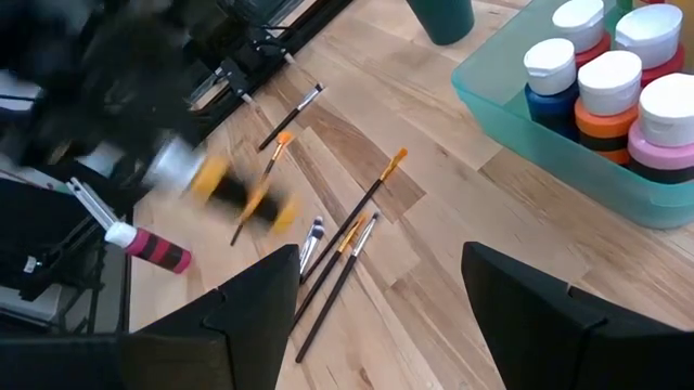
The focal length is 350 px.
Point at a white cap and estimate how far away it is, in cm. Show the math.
Position in the image: (550, 60)
Opposite edges: (546, 40), (554, 94)
Size in pixels = sqrt((554 - 546)^2 + (94 - 40)^2) = 55 px
True size: about 3.2 cm
Distance = focal length * true size / size in pixels = 350 * 3.2 / 55 = 20.4 cm
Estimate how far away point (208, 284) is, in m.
0.425
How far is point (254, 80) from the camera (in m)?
0.647
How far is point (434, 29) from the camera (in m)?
0.417
